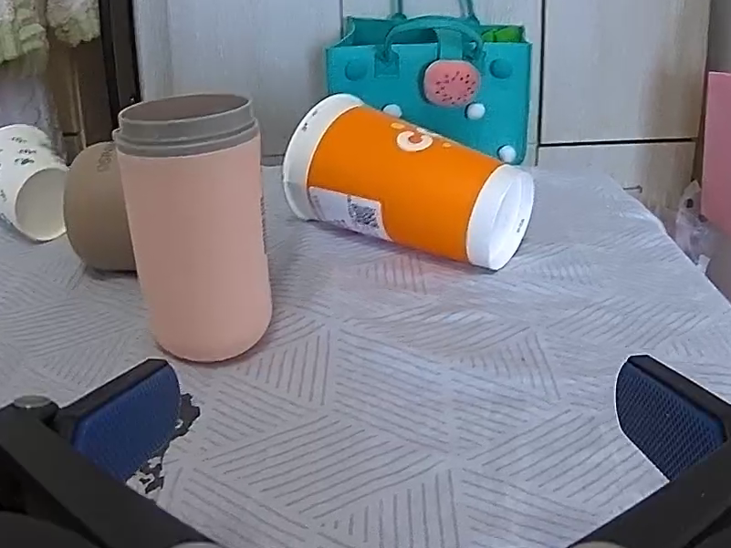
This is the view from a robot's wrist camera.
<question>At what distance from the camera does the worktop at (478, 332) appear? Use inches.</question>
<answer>13.0 inches</answer>
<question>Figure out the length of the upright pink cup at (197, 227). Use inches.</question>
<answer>4.8 inches</answer>
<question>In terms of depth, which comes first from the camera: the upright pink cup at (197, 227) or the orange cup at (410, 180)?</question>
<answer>the upright pink cup</answer>
